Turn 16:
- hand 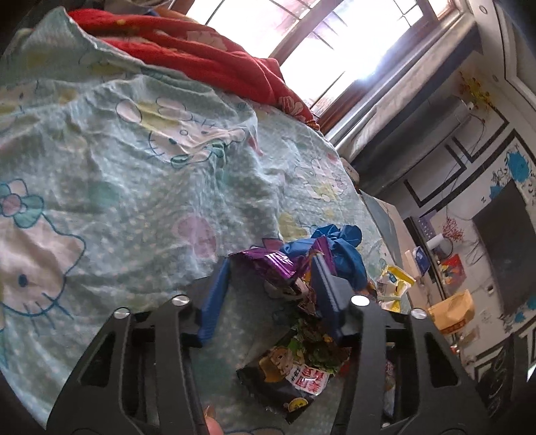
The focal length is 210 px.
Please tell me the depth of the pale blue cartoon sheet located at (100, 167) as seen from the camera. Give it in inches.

3.9 inches

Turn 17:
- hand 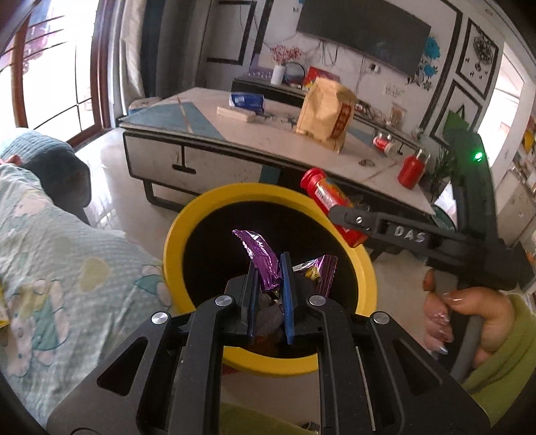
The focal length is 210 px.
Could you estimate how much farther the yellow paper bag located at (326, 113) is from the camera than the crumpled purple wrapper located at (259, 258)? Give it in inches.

20.7 inches

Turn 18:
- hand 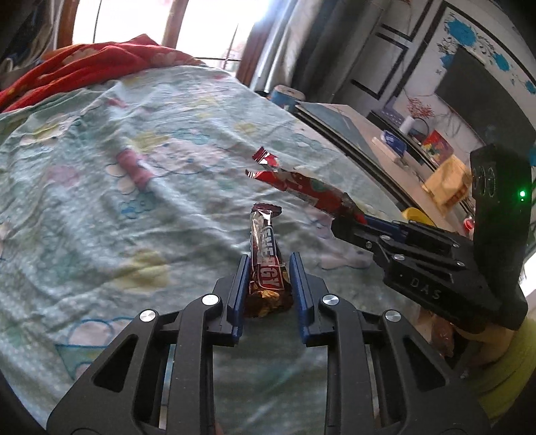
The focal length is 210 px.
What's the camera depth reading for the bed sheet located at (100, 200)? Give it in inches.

4.5 inches

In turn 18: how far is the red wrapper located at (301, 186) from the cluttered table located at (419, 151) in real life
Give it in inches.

79.4 inches

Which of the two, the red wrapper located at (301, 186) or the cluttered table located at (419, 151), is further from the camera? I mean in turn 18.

the cluttered table

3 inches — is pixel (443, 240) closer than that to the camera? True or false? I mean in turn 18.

false

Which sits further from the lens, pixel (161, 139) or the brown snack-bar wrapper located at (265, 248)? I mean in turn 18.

pixel (161, 139)

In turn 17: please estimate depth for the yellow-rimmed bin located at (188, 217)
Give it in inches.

9.4 inches

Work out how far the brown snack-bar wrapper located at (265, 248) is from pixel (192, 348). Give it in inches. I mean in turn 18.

3.0 inches

